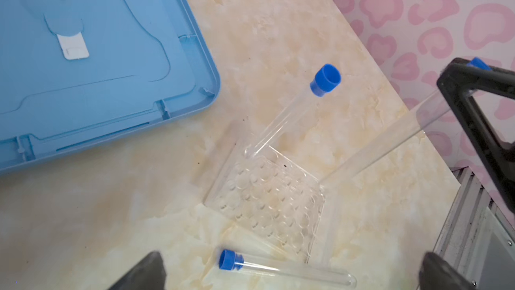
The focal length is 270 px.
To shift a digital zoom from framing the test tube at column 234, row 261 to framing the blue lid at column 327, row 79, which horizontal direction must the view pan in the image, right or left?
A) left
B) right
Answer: B) right
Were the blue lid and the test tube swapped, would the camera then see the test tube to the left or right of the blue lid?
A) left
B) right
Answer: B) right
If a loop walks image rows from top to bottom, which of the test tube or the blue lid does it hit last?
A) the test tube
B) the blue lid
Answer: A) the test tube
